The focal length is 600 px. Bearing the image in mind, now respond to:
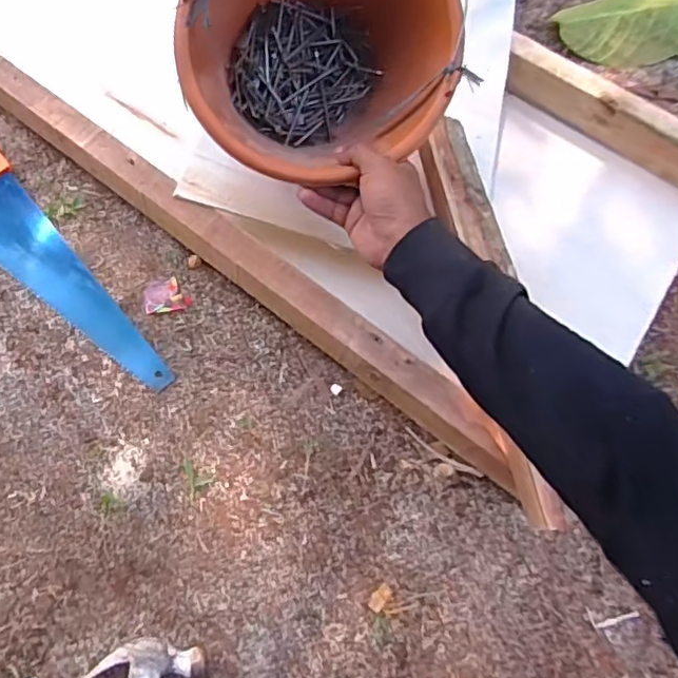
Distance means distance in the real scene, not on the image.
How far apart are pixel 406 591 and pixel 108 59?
2.378ft

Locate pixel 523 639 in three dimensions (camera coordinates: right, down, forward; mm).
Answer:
(158, 263, 618)

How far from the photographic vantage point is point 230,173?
648 millimetres

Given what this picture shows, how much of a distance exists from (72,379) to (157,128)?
1.084 ft

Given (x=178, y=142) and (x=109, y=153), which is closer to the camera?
(x=109, y=153)

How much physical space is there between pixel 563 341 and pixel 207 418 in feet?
1.147

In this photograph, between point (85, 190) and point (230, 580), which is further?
point (85, 190)

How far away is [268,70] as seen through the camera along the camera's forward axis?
23.40 inches

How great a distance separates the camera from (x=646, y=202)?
77.3cm

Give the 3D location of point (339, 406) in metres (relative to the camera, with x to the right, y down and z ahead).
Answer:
(-0.005, 0.066, 0.650)

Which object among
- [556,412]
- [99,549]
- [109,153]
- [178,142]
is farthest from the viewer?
[178,142]

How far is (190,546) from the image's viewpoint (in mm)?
584

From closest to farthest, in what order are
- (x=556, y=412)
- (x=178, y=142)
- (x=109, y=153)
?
1. (x=556, y=412)
2. (x=109, y=153)
3. (x=178, y=142)

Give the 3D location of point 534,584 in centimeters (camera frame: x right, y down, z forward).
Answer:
(17.3, 22.1, 63.2)

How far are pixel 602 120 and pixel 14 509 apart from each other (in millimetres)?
794

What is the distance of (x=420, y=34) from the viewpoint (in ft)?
1.789

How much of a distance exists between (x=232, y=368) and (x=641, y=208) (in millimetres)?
528

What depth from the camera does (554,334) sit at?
1.436ft

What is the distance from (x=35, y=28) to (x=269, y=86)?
41.9cm

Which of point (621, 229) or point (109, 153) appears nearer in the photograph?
point (109, 153)

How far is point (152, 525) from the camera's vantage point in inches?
23.03

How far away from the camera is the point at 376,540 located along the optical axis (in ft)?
2.018

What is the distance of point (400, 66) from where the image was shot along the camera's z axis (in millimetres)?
587
